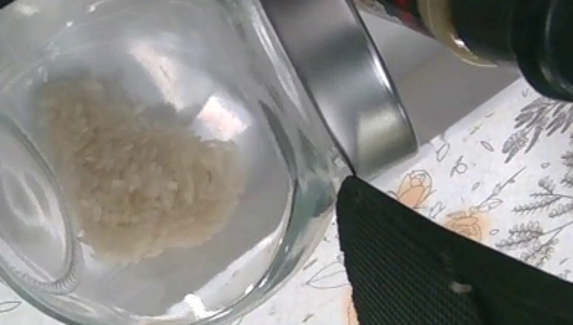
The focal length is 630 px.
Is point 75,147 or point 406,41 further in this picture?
point 406,41

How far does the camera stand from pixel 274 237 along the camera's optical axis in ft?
0.441

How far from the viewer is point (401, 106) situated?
141 mm

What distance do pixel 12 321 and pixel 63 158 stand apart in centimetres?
14.9

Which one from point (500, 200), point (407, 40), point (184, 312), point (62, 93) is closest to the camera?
point (62, 93)

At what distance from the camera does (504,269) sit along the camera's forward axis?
0.099m

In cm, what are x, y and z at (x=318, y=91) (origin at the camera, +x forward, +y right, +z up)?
(13.3, 0.6, 1.5)

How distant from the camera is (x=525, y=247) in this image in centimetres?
33.3

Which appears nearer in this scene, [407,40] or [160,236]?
[160,236]

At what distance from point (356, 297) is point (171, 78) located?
6.3 cm

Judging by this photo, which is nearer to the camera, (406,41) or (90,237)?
(90,237)

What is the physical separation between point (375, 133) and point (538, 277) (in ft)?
0.165

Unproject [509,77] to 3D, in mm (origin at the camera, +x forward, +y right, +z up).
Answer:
(231, 74, 30)

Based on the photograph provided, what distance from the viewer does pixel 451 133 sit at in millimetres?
227

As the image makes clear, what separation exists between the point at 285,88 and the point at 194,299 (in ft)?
0.154

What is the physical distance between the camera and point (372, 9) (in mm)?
193

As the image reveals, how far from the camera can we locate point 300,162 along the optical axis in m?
0.132

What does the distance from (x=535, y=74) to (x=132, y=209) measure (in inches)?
3.36

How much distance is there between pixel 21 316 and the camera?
0.235 m

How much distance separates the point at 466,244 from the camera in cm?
10.9

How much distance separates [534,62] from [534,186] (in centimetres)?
19.3

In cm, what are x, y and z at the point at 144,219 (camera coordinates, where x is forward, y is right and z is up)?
(12.1, -2.7, -1.1)

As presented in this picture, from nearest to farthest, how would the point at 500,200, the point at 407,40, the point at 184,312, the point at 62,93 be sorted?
the point at 62,93, the point at 184,312, the point at 407,40, the point at 500,200
